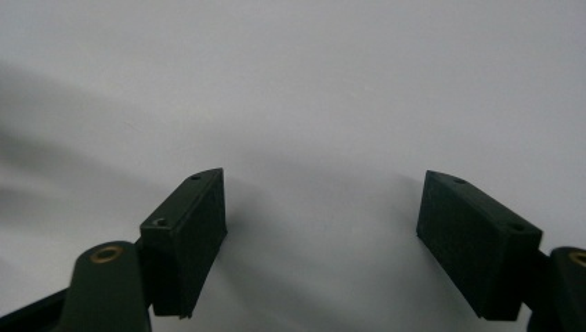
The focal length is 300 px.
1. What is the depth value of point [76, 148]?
roughly 120 mm
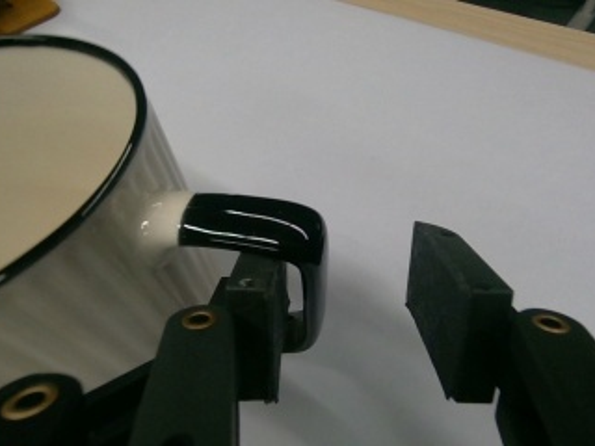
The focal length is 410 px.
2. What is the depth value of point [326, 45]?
roughly 272 mm
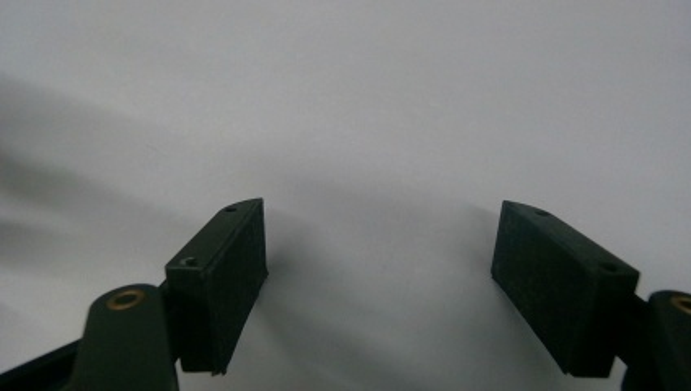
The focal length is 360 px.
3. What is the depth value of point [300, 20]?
roughly 165 mm
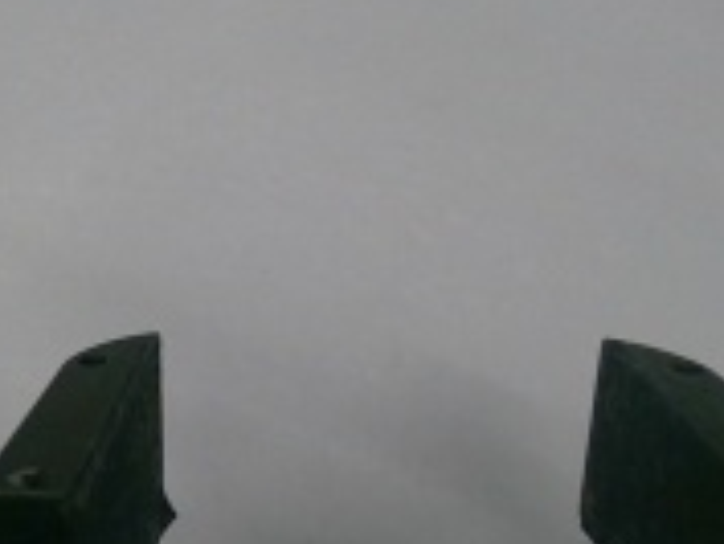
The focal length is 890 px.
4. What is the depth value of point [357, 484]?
roughly 140 mm
